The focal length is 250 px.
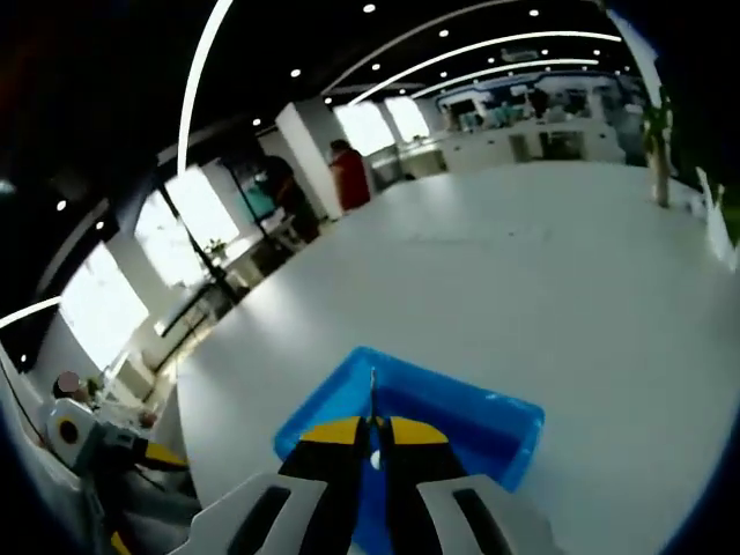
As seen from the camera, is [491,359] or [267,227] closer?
[491,359]

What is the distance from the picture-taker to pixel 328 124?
3279mm

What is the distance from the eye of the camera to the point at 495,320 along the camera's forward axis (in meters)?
0.241

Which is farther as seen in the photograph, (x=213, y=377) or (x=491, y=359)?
(x=213, y=377)

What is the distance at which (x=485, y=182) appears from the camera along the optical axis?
634mm

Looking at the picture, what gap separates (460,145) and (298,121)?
2557mm

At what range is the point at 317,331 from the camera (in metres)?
0.376

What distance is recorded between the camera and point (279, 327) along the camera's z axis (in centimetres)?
44.2

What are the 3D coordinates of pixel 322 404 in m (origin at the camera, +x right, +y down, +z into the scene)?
(-0.044, 0.093, 0.196)

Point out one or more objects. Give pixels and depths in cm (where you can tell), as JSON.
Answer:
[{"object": "container", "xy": [500, 427], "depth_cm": 14.0}, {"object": "tweezers", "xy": [372, 399]}]

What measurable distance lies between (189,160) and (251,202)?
9.092 ft

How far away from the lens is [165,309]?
9.325ft

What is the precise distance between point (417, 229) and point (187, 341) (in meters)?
4.023

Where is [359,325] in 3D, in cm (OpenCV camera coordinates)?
(-2.0, 4.0, 34.2)

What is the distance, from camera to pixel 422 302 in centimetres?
32.2

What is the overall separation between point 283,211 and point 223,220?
197.4 cm

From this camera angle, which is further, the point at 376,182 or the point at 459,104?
the point at 459,104

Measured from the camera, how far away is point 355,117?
389.8 cm
